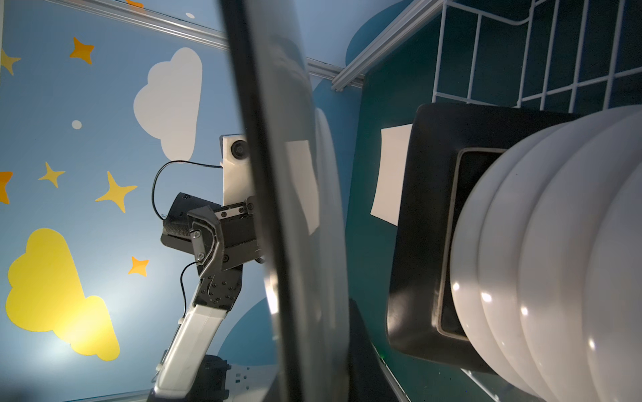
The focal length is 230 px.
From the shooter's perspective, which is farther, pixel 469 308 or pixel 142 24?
pixel 142 24

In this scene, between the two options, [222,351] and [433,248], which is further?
[222,351]

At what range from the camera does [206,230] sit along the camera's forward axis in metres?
0.274

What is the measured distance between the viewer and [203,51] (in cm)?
67.9

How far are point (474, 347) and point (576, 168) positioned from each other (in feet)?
0.455

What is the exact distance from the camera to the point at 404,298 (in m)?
0.189

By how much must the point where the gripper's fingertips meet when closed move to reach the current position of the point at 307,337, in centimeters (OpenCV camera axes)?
(-0.3, -1.1, -3.3)

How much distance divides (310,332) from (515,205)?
0.496ft

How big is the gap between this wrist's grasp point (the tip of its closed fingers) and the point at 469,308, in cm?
13.3

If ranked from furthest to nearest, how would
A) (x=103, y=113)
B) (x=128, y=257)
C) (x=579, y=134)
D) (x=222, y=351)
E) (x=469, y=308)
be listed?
(x=222, y=351) → (x=128, y=257) → (x=103, y=113) → (x=469, y=308) → (x=579, y=134)

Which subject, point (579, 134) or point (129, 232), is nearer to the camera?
point (579, 134)

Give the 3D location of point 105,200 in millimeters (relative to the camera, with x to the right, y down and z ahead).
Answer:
(-617, 45, 636)

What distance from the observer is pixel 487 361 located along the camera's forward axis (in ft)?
0.558

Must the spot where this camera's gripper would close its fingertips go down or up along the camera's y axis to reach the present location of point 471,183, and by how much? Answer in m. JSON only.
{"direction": "up", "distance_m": 0.050}

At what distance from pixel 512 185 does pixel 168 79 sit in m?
0.822

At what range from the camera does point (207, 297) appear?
34.7 centimetres

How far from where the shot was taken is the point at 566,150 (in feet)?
0.447

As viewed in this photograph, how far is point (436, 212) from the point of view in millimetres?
178

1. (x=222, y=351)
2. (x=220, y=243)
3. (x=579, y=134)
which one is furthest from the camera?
(x=222, y=351)

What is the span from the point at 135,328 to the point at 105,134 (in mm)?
544

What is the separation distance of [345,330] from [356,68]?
675 millimetres

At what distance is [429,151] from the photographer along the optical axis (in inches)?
7.15

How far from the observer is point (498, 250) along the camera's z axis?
0.477 feet

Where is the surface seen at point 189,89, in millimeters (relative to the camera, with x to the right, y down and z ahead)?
(-403, -263, 677)

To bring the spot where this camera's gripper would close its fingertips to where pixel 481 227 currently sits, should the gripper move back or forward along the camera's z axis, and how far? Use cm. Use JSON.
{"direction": "forward", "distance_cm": 6.3}

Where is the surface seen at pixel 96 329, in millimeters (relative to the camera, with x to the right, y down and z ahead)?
(-659, 400, 655)

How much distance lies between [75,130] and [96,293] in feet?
1.422
